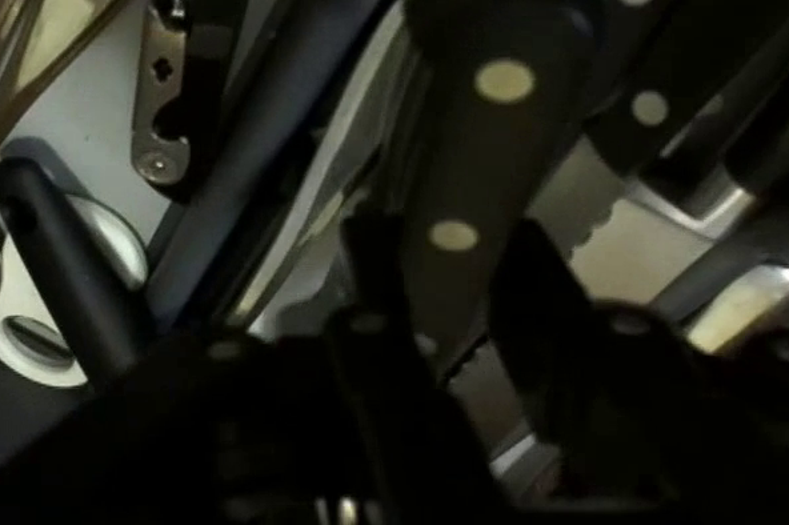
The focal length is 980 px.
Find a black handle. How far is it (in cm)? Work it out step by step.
Pixel: (97, 311)
Opposite edges: (34, 285), (98, 244)
Apparent size = sqrt((98 - 34)^2 + (285 - 244)^2) = 76 px
Actual size: about 2.4 cm
Depth = focal length * actual size / apparent size = 980 * 2.4 / 76 = 30.9 cm
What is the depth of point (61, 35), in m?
0.263
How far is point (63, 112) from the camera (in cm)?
28.9
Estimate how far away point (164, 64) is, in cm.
25.2
